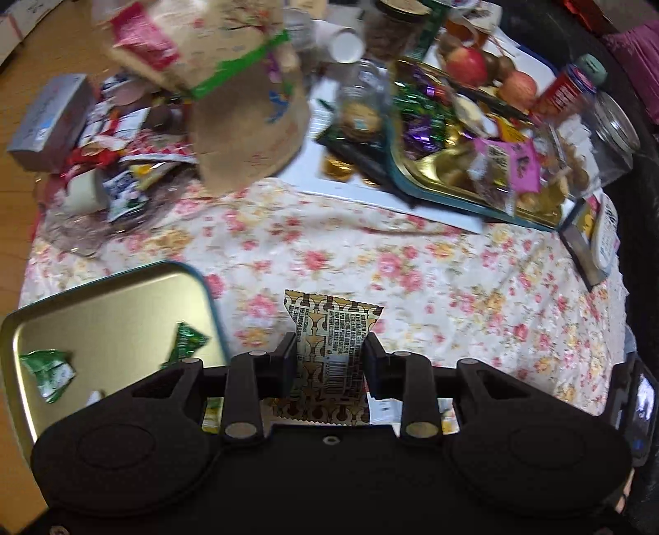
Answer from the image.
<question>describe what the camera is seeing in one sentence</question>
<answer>A black two-jaw gripper holds a patterned wrapped snack over a floral cloth, with a gold tray of green-wrapped sweets on the left and a clutter of candy, jars, fruit and a paper bag behind.</answer>
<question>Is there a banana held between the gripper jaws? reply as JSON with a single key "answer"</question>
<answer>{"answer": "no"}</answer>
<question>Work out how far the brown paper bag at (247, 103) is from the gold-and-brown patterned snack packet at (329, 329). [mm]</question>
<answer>~229 mm</answer>
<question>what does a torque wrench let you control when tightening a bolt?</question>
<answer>The tightening torque</answer>
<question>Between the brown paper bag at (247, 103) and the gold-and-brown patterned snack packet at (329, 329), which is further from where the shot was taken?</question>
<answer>The brown paper bag is further.</answer>
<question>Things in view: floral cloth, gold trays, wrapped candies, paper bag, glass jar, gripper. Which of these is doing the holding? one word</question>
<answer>Gripper</answer>
